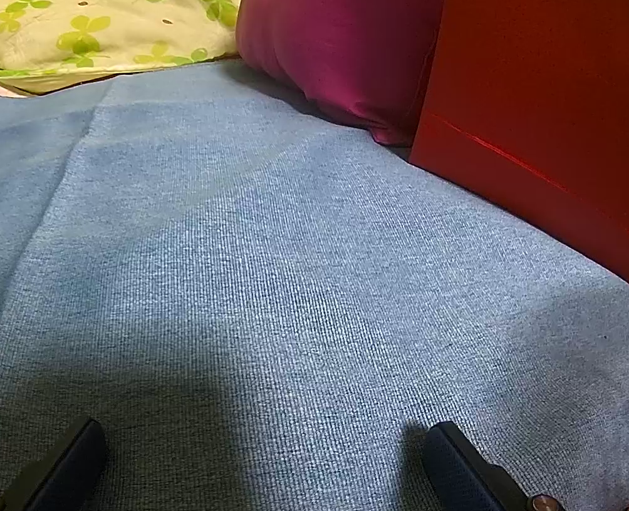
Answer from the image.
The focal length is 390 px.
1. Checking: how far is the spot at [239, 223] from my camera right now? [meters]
0.174 m
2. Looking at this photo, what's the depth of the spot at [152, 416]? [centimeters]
9.9 cm
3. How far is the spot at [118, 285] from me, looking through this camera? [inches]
5.4 in
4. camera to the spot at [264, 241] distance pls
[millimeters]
167 mm
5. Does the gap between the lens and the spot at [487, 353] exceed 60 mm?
yes
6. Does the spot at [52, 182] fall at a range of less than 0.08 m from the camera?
no
